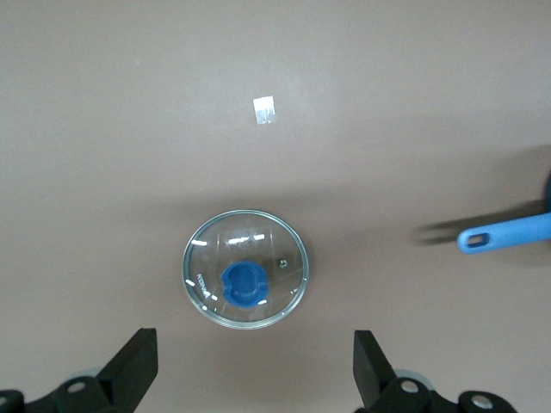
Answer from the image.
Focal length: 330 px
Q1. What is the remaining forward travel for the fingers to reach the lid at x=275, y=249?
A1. ~0.284 m.

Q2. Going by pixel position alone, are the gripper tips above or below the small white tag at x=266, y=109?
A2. Below.

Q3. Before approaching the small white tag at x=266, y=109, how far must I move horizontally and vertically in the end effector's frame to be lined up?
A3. 0.005 m left; 0.165 m up.

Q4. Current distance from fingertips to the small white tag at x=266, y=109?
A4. ~0.312 m.

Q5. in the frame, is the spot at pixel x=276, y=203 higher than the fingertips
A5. Yes.

